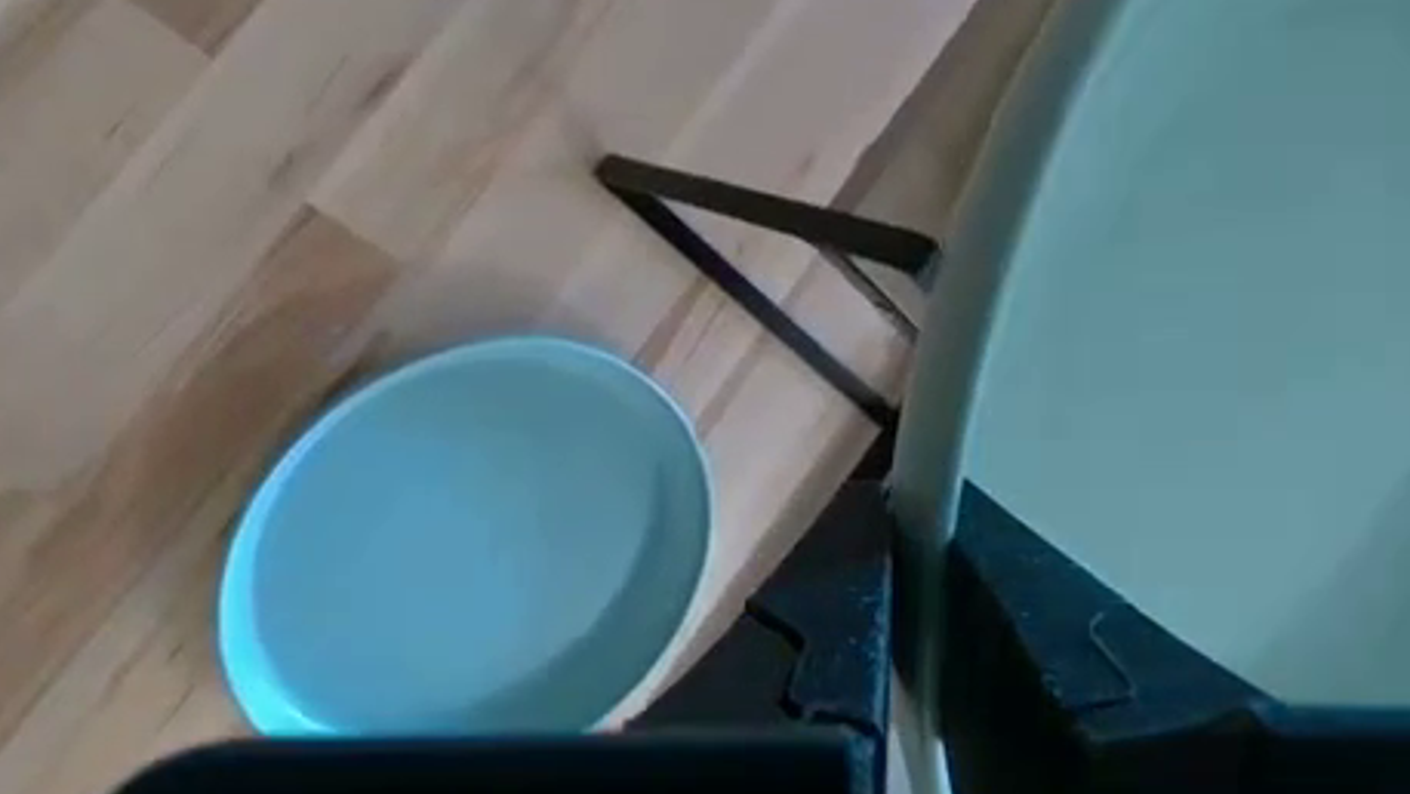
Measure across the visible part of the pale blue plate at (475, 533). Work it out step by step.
Actual size: about 18.2 cm
Edge pixels: (235, 537), (709, 537)
Size in pixels = 709 - 235 = 474 px
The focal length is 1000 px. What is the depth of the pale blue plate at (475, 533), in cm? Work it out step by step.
Depth = focal length * actual size / size in pixels = 1000 * 18.2 / 474 = 38.4 cm
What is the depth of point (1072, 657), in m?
0.068
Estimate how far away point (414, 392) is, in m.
0.357
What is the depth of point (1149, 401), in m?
0.140
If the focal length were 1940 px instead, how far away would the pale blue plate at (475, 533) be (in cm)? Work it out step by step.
Depth = focal length * actual size / size in pixels = 1940 * 18.2 / 474 = 74.5 cm
